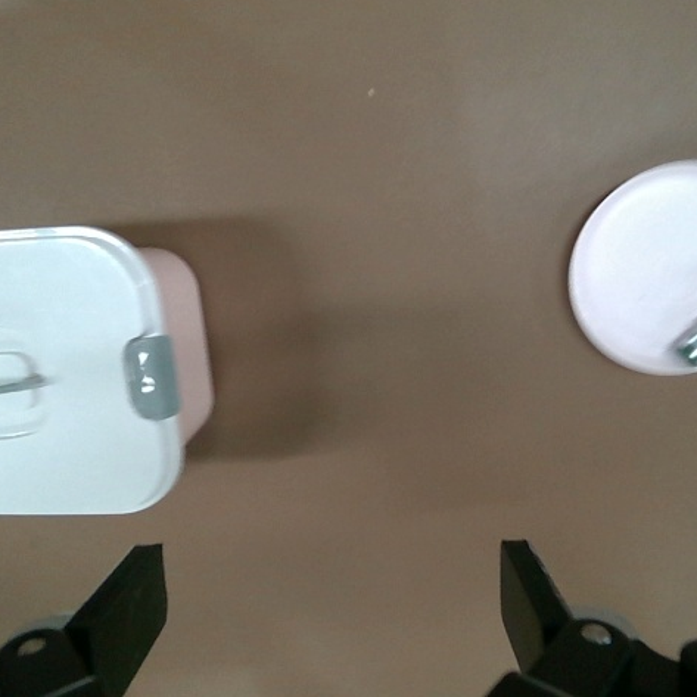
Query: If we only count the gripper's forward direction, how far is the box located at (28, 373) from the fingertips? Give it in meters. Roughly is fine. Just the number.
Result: 0.30
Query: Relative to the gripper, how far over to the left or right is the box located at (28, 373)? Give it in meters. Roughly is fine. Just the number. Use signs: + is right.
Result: -0.26
